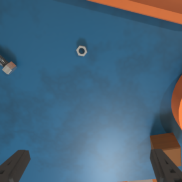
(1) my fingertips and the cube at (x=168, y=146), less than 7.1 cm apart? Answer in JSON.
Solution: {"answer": false}
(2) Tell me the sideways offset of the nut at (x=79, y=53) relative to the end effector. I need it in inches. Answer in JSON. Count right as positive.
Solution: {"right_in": -0.6}
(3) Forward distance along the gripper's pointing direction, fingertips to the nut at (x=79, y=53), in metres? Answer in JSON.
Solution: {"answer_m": 0.096}
